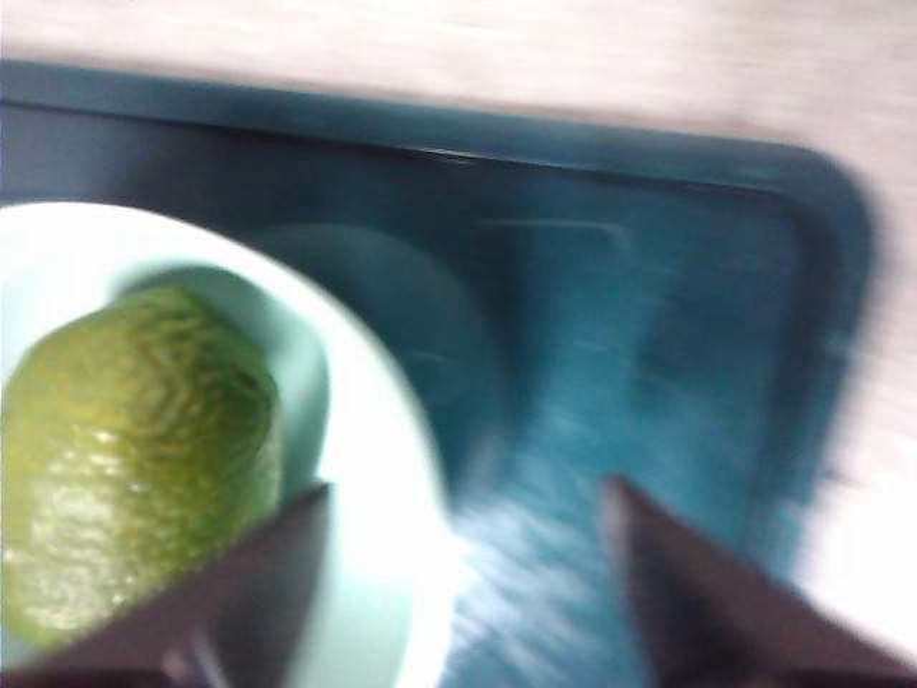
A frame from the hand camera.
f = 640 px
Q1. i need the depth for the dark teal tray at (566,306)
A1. 14.7 centimetres

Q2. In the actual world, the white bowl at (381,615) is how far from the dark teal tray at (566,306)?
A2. 8.7 centimetres

